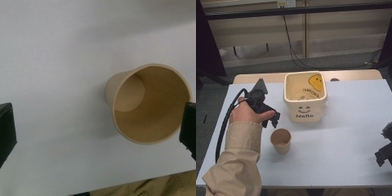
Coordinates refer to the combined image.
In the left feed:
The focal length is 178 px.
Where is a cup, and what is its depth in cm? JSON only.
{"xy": [147, 101], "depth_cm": 22.5}
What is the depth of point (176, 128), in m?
0.165
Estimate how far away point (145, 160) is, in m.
0.258
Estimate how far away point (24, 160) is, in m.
0.244
